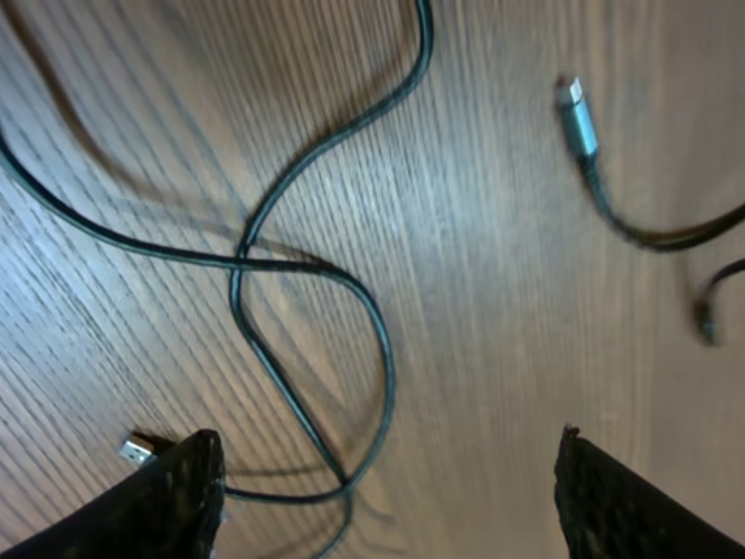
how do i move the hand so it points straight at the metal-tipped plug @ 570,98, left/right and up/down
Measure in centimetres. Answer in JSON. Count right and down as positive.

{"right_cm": 6.8, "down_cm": -5.0}

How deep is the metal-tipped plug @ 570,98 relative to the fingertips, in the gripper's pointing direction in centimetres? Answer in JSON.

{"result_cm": 13.7}

